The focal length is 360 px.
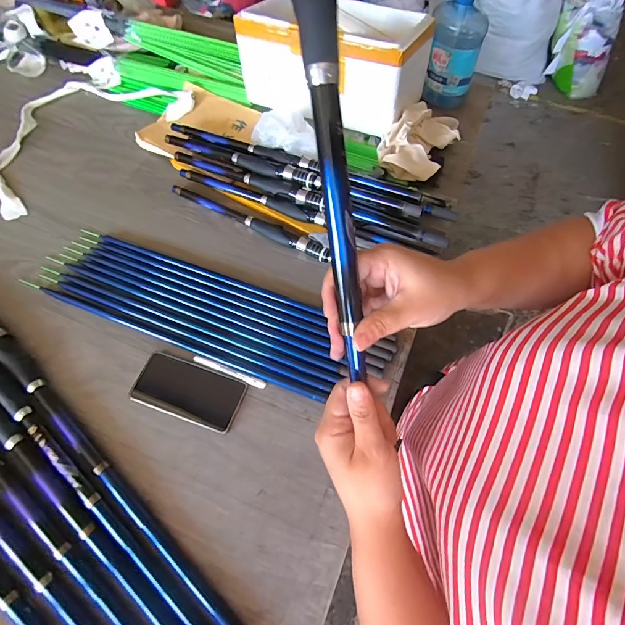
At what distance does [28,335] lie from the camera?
645 mm

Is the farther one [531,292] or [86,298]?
[86,298]

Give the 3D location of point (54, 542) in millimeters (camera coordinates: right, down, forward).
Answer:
(-313, 279, 520)

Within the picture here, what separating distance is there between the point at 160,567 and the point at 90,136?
0.832 m

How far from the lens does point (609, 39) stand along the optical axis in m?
1.708

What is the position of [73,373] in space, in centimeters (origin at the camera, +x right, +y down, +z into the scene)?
(-35.9, 8.8, 61.2)

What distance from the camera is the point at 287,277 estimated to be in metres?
0.639

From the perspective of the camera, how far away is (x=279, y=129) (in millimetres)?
644

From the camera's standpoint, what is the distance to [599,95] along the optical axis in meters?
1.918

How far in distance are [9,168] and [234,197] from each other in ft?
1.589

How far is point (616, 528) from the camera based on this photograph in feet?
0.544

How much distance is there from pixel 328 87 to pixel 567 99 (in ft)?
8.496

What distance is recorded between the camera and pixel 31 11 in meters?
0.912

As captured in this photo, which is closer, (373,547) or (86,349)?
(373,547)

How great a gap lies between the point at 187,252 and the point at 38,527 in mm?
422

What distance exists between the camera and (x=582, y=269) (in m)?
0.314

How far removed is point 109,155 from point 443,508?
0.894m

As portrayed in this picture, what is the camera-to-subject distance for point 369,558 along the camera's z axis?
269 millimetres

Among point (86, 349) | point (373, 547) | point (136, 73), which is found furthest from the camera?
point (136, 73)

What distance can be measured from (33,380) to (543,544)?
674mm

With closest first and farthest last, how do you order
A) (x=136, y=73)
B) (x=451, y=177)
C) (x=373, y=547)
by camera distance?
1. (x=373, y=547)
2. (x=451, y=177)
3. (x=136, y=73)

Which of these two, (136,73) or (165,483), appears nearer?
(165,483)

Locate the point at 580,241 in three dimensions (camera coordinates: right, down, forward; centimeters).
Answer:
(25.3, -6.7, 31.1)
